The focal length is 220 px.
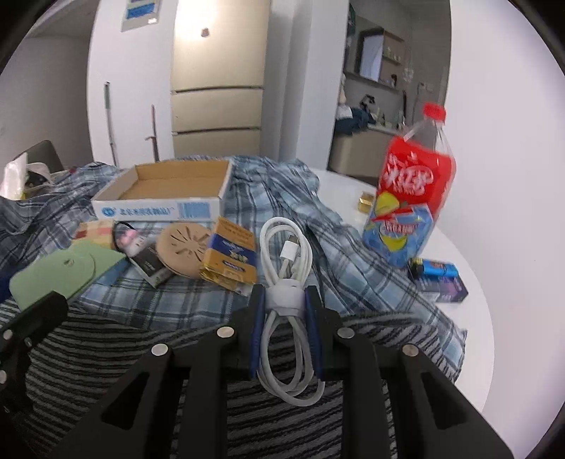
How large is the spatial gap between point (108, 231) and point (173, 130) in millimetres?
1090

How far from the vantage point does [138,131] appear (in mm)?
1324

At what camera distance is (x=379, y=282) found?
0.232 metres

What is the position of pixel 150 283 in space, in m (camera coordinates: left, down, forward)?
(0.140, 0.051, 0.198)

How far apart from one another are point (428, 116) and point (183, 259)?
319 millimetres

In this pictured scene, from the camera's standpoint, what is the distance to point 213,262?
0.644 ft

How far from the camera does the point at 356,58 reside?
1376 mm

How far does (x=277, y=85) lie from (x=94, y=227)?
1.708 m

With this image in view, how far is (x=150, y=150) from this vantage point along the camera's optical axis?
57.24 inches

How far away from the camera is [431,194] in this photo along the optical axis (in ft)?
0.639

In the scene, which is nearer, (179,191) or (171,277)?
(171,277)

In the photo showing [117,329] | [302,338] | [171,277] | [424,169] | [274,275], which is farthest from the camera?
[171,277]

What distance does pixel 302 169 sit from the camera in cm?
44.3

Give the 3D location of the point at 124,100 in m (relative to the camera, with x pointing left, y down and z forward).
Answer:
(1.242, -1.068, 1.124)

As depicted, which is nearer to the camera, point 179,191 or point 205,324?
point 205,324

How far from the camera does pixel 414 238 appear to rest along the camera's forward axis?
0.229 meters

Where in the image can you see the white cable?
(285, 254)
